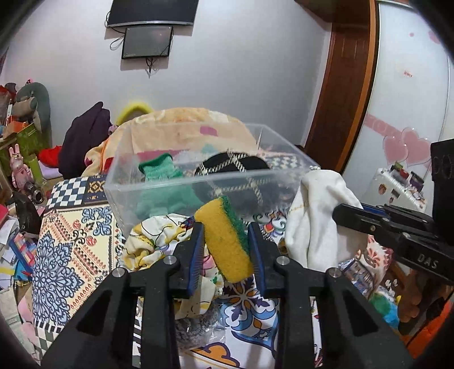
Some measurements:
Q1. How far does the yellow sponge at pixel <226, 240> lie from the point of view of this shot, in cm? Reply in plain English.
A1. It's 11.5cm away.

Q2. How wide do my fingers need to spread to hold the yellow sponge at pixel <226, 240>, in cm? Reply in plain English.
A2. I'd estimate 2.8cm.

